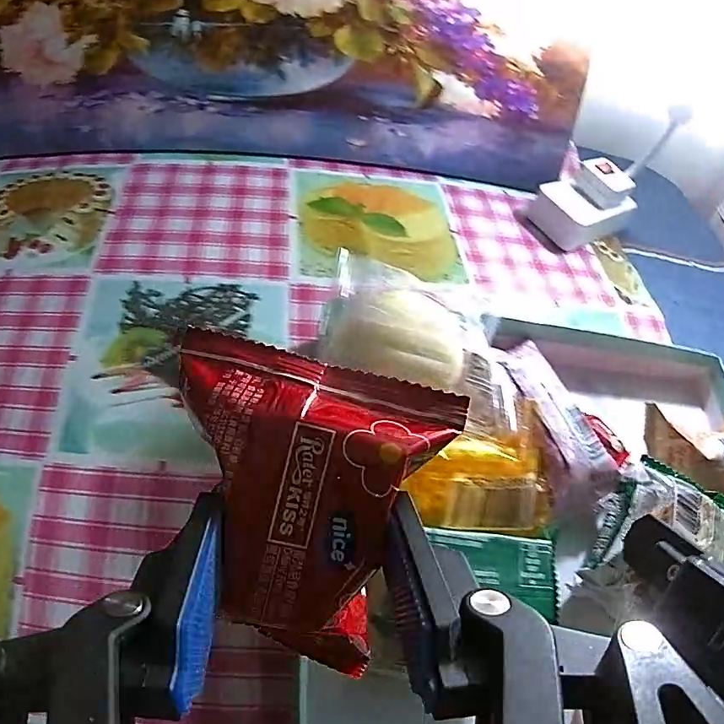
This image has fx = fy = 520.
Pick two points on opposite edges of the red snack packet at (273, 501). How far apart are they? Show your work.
True size ≈ 6.9 cm
Edges: (226, 618), (329, 365)
Apparent size = √((329 - 226)² + (618 - 365)²) = 273 px
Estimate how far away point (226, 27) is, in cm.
31.8
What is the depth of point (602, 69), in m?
0.414
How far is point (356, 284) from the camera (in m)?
0.243
